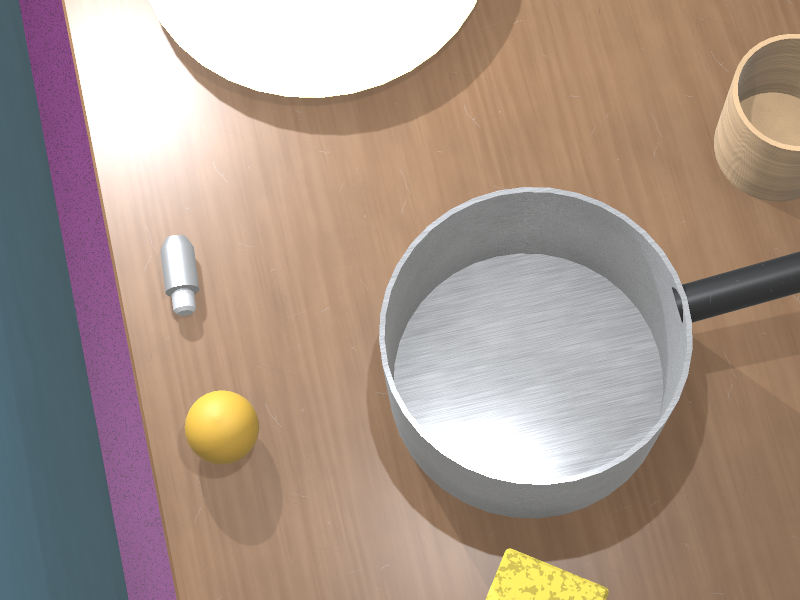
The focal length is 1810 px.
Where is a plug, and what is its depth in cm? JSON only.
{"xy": [180, 273], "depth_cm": 107.9}
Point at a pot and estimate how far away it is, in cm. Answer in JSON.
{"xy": [544, 346], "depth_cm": 107.6}
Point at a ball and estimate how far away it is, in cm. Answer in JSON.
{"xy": [221, 427], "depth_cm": 102.5}
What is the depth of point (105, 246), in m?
2.066
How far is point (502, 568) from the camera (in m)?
1.010
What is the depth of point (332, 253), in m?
1.103
